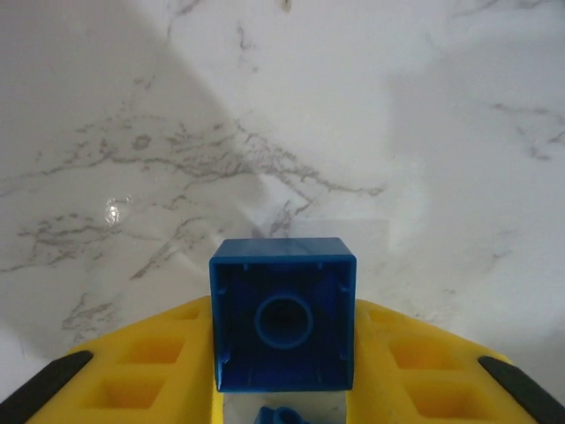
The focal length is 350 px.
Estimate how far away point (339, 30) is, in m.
0.098
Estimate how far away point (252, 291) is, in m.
0.084
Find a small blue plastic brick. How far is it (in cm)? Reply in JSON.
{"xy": [283, 291], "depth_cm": 7.9}
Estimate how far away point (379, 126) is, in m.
0.101
